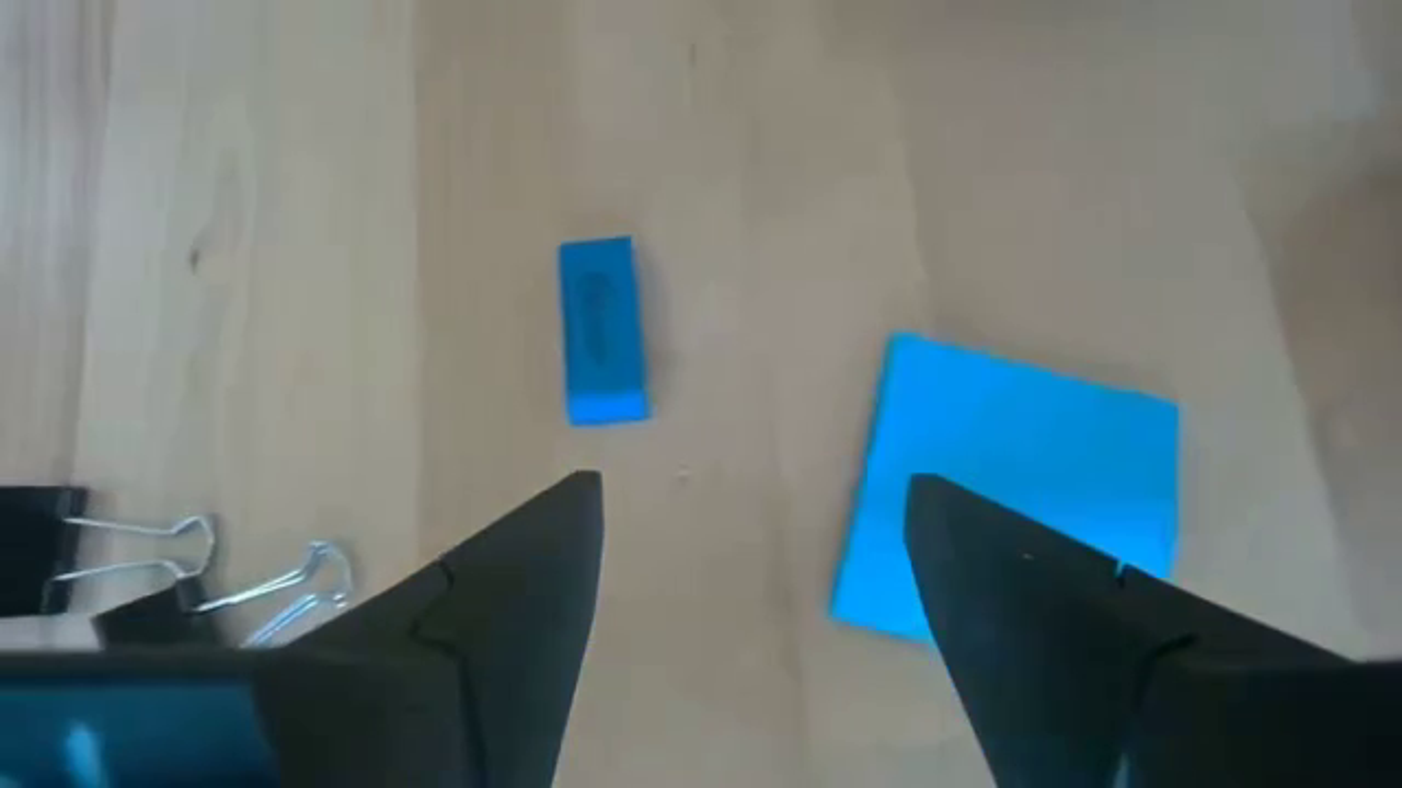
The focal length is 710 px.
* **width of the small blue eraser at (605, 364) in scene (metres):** 0.020
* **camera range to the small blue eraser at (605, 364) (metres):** 0.184
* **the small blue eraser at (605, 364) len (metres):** 0.050
